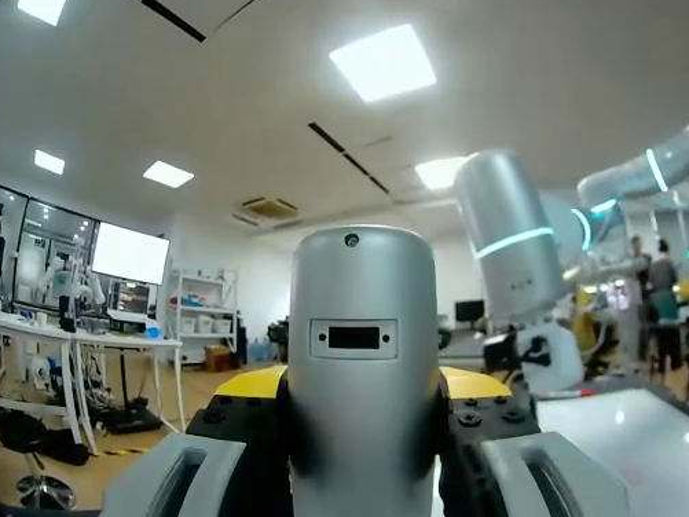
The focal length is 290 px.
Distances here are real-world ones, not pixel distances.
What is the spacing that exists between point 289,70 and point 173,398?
3192mm

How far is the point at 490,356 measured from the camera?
276mm

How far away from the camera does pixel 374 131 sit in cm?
256.5

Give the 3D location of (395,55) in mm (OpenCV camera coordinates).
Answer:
(307, -1323, 1546)

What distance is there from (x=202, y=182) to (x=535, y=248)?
3.981 m

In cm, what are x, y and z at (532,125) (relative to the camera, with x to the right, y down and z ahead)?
(178.4, -126.7, 214.9)

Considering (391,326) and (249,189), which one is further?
(249,189)

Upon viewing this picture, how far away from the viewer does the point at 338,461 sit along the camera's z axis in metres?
0.074

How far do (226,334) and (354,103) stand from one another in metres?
4.006

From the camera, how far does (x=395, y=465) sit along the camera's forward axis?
0.072 m

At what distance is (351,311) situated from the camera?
3.28 inches

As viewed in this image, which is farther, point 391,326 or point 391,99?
point 391,99

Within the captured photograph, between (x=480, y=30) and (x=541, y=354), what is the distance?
2035mm

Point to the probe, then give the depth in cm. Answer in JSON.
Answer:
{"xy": [363, 388], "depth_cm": 7.8}

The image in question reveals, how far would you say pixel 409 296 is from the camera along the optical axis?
8.7 cm

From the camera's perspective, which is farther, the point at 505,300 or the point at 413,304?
the point at 505,300

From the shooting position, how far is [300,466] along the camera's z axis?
7.9 cm

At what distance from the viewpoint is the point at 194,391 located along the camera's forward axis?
275.1 centimetres
